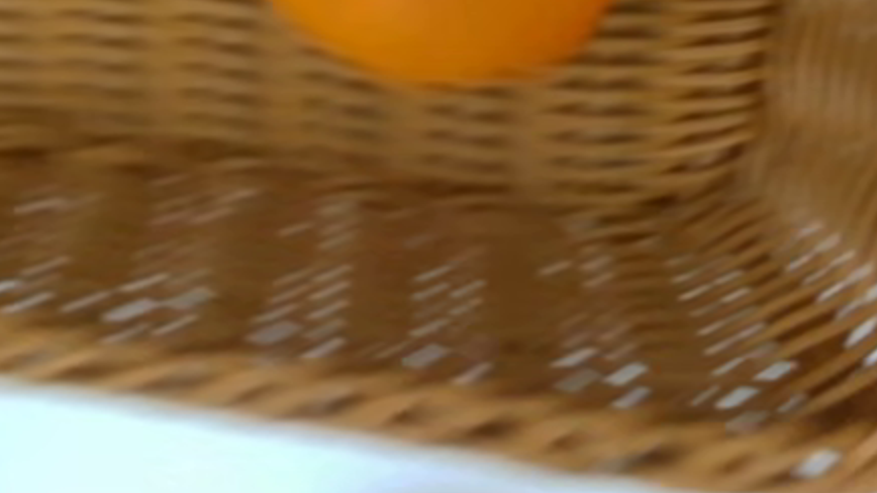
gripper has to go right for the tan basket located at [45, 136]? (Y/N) N
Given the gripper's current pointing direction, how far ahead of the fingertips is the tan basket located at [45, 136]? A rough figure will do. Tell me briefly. Roughly 123 millimetres ahead of the tips.
